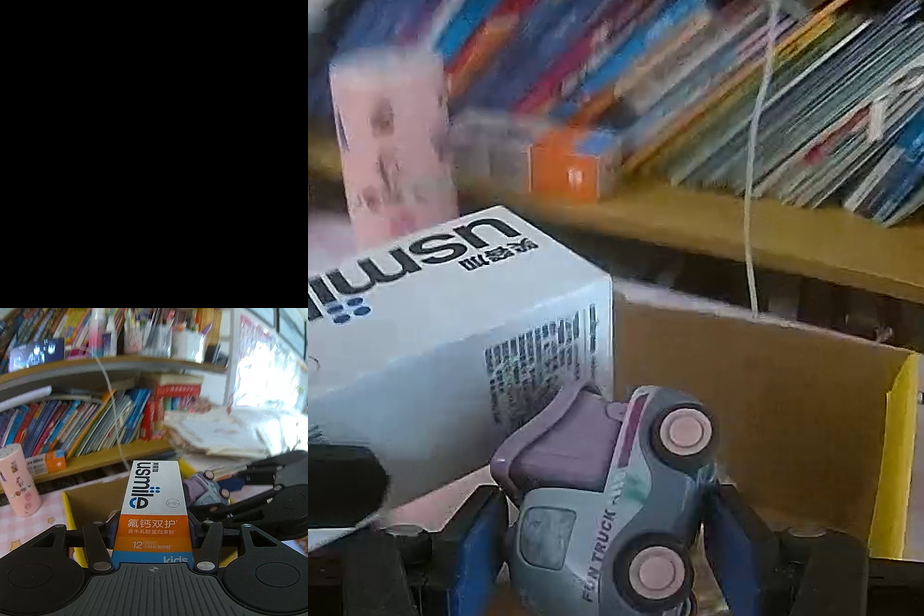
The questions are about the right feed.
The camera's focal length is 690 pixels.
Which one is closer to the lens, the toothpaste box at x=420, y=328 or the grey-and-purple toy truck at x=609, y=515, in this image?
the grey-and-purple toy truck
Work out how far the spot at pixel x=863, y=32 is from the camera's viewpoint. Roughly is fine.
roughly 45 cm
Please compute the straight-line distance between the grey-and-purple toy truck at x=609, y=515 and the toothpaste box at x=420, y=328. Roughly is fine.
roughly 6 cm
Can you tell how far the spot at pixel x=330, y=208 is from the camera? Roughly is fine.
roughly 62 cm
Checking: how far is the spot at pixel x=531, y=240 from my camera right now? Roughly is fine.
roughly 18 cm
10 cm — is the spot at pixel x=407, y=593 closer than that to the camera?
yes
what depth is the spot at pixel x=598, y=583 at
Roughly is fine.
roughly 12 cm
